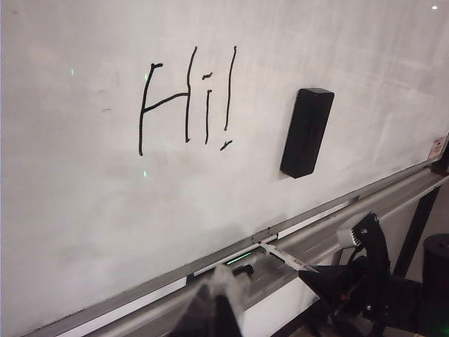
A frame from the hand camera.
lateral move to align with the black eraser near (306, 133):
Right: 91 mm
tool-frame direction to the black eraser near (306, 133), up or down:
Down
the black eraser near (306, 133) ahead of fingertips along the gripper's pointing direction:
347 mm
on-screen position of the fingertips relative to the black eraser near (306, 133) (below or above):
Below
